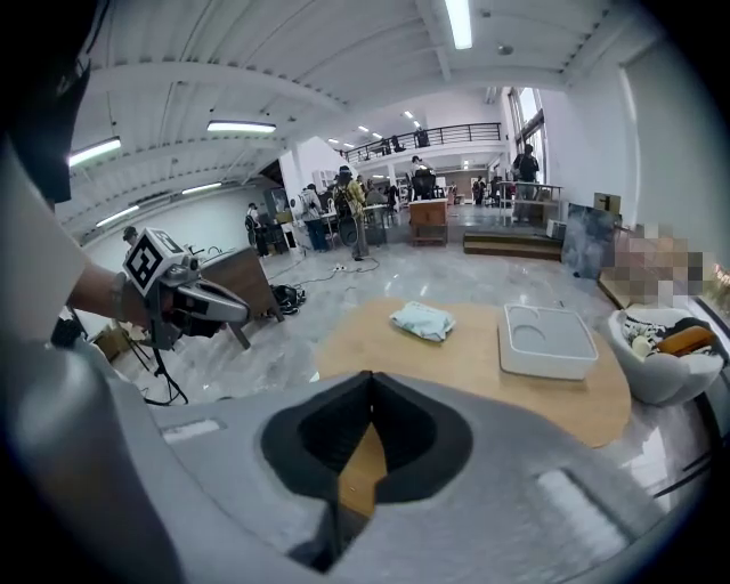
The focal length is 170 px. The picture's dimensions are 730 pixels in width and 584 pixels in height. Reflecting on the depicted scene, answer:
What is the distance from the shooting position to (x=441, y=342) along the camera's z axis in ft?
1.713

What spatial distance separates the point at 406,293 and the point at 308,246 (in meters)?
3.379

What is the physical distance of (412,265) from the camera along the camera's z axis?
233.3 centimetres

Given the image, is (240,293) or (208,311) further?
(240,293)

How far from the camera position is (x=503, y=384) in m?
0.342

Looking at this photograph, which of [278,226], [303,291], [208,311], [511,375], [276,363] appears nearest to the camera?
[208,311]

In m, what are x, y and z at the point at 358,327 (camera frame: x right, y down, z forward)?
(-0.037, 0.168, 0.665)

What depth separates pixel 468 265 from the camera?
6.708 feet

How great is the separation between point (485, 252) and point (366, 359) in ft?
8.386

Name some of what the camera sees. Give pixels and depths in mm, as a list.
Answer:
- table (480, 366): 410 mm

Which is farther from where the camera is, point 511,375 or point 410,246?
point 410,246

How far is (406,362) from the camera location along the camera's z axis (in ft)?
1.597

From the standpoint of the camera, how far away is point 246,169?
4.087 meters

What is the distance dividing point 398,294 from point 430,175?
9.940 feet

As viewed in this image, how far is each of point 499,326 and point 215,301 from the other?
735mm

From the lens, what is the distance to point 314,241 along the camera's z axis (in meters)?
3.856

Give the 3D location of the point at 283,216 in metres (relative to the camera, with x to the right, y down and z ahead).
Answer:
(-2.446, -2.005, 4.485)

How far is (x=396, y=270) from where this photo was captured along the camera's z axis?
7.399ft
